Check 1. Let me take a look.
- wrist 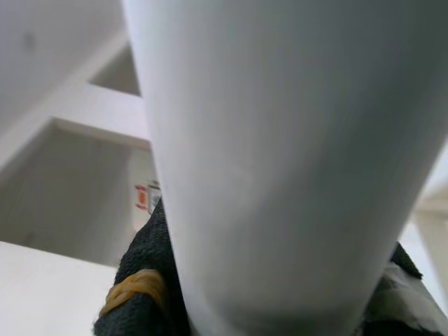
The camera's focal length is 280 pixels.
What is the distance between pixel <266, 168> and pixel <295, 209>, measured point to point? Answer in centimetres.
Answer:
1.2 centimeters.
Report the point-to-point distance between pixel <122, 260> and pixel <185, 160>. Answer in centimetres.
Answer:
3.2 centimeters.
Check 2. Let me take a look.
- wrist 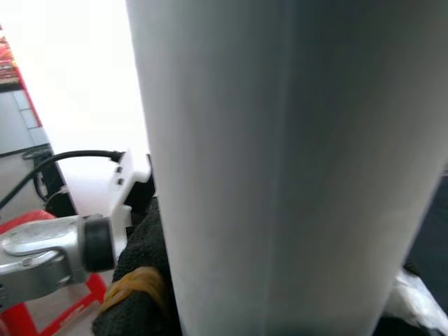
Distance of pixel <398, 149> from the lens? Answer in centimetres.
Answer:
5.0 centimeters.
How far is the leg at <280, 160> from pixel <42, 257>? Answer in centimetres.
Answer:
25.9 centimeters.
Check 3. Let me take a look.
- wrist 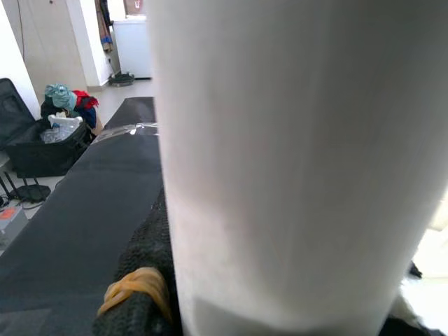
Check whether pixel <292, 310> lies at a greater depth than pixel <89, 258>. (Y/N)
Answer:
N.
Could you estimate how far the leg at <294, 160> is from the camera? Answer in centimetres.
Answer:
4.9 centimeters.
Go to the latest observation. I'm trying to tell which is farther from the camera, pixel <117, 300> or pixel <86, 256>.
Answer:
Pixel <86, 256>.
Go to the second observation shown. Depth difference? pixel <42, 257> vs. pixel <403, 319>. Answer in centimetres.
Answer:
17.0 centimeters.
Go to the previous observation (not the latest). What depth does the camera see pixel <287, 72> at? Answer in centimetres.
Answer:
4.6 centimeters.
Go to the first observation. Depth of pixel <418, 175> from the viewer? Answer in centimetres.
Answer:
6.8 centimeters.
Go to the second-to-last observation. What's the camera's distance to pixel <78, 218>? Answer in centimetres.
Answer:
27.0 centimeters.
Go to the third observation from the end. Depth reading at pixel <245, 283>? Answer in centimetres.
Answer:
7.7 centimeters.
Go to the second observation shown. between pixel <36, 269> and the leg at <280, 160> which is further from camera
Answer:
Pixel <36, 269>.
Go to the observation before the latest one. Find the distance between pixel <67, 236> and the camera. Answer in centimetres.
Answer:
25.0 centimeters.
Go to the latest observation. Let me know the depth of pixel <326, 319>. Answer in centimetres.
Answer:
6.5 centimeters.
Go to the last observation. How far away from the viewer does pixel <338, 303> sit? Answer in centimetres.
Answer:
6.2 centimeters.
